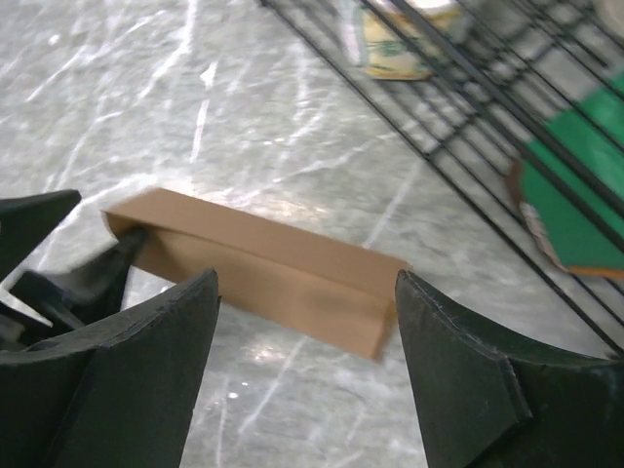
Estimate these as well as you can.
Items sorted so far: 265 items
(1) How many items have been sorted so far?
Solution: So far, 265 items have been sorted.
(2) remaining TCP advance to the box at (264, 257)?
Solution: 5.6 centimetres
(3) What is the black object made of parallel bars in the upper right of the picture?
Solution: A wire rack
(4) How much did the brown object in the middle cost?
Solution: The photo doesn't show its price, so I can't tell.
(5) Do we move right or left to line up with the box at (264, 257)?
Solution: left
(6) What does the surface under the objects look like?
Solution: Grey, marble-patterned surface
